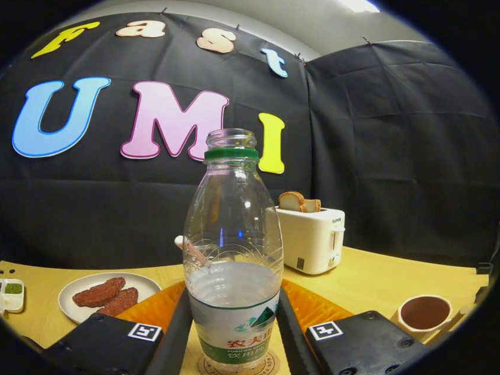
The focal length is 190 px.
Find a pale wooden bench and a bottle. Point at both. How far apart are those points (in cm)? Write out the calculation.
Pale wooden bench: pixel (373, 283), depth ≈ 31.6 cm
Bottle: pixel (232, 259), depth ≈ 9.6 cm
Offset across the image ≈ 35.0 cm
Depth offset = 31.6 - 9.6 = 22.0 cm
Straight-line distance = √(offset across the image² + depth offset²) = √(35.0² + 22.0²) = 41.3 cm
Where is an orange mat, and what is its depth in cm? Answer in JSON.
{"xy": [320, 307], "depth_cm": 9.2}
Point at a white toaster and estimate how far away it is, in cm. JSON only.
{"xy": [312, 239], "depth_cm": 38.3}
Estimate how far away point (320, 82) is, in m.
0.945
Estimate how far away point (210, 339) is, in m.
0.101
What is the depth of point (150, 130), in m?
0.458
